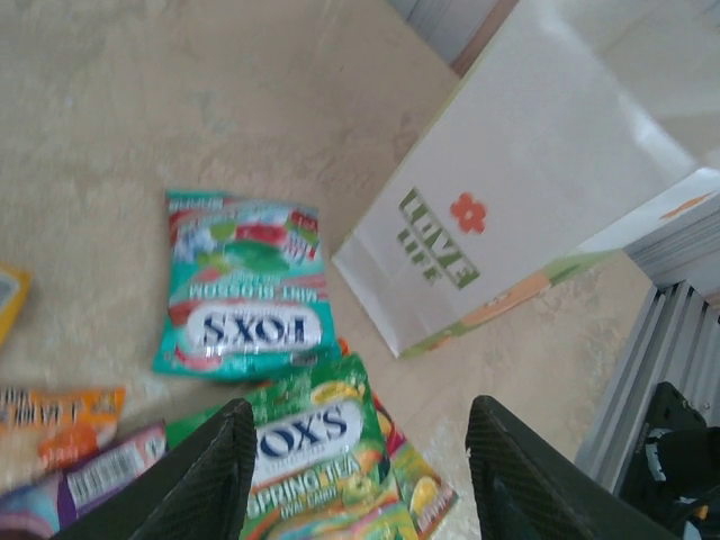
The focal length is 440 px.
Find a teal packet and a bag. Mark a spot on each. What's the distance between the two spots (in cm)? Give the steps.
Teal packet: at (249, 315), depth: about 31.6 cm
Bag: at (574, 143), depth: about 21.3 cm
Offset across the image: about 20.7 cm
Depth offset = 31.6 - 21.3 = 10.3 cm
Total distance = sqrt(offset across the image^2 + depth offset^2) = sqrt(20.7^2 + 10.3^2) = 23.1 cm
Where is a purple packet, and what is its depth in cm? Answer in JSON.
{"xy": [41, 509], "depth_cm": 22.6}
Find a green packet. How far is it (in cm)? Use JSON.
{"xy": [323, 478], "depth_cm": 27.1}
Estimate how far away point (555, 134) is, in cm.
21.7
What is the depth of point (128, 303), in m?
0.320
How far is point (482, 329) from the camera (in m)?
0.447
